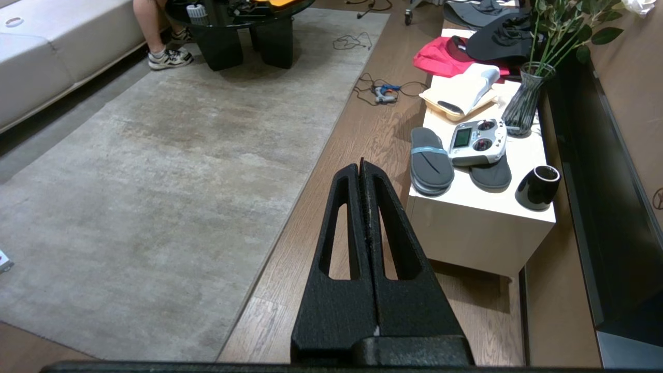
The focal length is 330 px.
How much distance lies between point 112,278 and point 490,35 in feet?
6.035

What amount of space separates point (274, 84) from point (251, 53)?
0.491 m

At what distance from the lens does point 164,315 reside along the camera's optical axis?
3.729 ft

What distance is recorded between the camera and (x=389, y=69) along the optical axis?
7.282 feet

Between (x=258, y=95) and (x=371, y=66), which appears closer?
(x=258, y=95)

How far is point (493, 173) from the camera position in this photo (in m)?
0.942

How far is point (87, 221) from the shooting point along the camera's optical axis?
1.431 m

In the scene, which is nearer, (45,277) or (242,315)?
(242,315)

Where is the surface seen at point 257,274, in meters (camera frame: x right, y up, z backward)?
(-0.267, -0.327, -1.225)

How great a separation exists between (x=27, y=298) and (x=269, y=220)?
2.962 feet

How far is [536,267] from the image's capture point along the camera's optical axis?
3.461 feet

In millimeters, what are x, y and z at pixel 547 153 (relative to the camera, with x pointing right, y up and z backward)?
(747, 110, -1139)

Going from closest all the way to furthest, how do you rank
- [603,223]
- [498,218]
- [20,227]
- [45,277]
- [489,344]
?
[603,223] → [498,218] → [489,344] → [45,277] → [20,227]

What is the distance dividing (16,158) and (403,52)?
2.387m

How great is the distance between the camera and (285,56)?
7.190 feet

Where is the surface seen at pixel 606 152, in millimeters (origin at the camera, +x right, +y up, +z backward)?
(662, 78, -788)

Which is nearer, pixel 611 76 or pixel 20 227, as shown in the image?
pixel 611 76

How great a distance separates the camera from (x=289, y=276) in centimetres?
121.9

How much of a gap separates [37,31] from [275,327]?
2048 millimetres

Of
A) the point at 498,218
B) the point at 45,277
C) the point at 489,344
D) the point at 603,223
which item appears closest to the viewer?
the point at 603,223

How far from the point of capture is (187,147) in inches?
68.47

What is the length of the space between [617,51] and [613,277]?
1.812 feet

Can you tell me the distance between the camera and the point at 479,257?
1.049 metres
